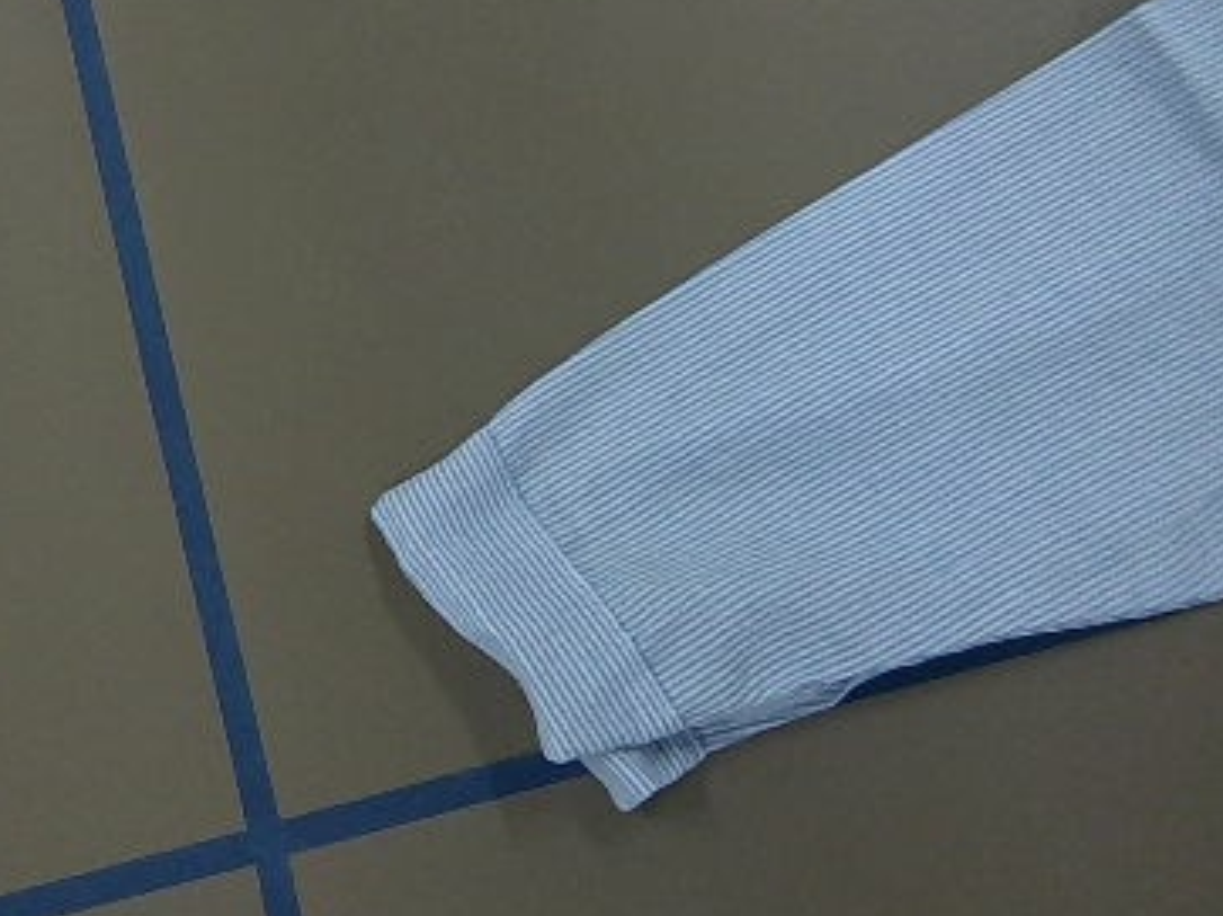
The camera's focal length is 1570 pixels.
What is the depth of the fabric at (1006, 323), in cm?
45.5
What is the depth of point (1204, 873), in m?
0.43
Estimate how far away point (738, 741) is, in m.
0.46
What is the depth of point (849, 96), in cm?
50.0
